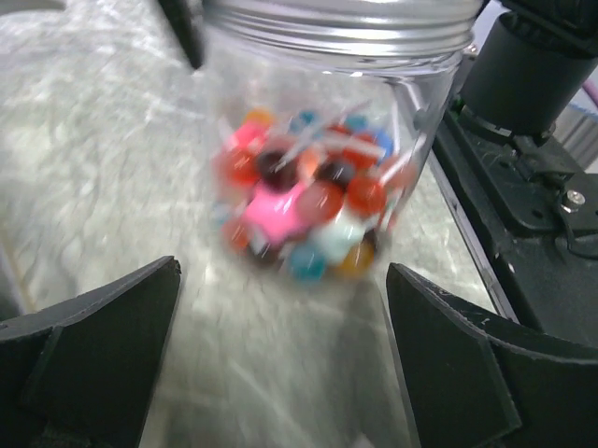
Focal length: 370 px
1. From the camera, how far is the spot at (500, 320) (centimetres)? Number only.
8.9
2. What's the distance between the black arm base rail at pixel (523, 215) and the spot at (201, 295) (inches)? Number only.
6.8
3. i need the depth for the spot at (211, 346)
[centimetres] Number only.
14.0
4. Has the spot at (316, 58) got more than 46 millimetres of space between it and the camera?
yes
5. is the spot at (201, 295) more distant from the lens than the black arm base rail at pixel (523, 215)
no
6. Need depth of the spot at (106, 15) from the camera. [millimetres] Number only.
313
